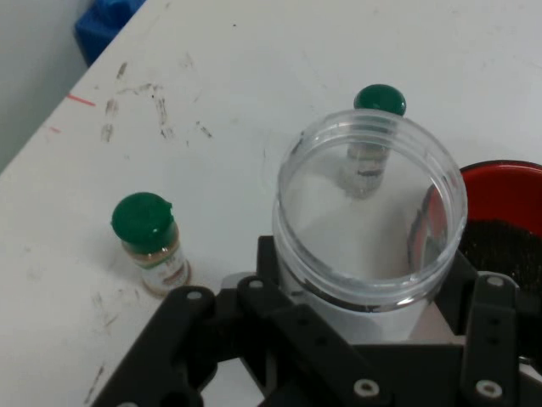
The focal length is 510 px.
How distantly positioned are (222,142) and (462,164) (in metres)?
0.22

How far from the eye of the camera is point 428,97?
50.9 cm

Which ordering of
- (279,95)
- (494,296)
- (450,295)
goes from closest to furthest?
(494,296), (450,295), (279,95)

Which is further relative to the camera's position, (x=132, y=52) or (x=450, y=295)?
(x=132, y=52)

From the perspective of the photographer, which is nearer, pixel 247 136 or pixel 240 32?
pixel 247 136

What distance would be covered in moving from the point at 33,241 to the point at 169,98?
0.19 m

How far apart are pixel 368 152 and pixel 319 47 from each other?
39.6 centimetres

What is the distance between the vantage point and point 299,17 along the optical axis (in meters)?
0.57

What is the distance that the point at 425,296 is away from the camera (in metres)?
0.16

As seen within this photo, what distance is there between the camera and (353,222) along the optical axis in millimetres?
185

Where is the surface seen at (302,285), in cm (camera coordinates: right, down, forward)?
(1.0, 2.6, 16.3)

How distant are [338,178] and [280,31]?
417 millimetres

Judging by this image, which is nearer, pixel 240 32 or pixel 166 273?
pixel 166 273

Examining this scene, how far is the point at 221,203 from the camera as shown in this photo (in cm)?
44.9

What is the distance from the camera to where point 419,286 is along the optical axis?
0.16 meters

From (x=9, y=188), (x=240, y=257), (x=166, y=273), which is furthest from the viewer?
(x=9, y=188)

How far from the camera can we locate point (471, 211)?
0.41 metres

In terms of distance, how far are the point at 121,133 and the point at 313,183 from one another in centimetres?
35.2

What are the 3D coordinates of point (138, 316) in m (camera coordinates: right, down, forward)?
(-0.101, 0.087, 0.396)

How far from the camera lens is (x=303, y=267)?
0.521ft

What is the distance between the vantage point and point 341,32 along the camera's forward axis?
55.8 centimetres

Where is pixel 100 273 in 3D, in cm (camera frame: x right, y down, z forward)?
(-13.7, 5.6, 41.6)

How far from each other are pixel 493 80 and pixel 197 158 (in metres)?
0.30
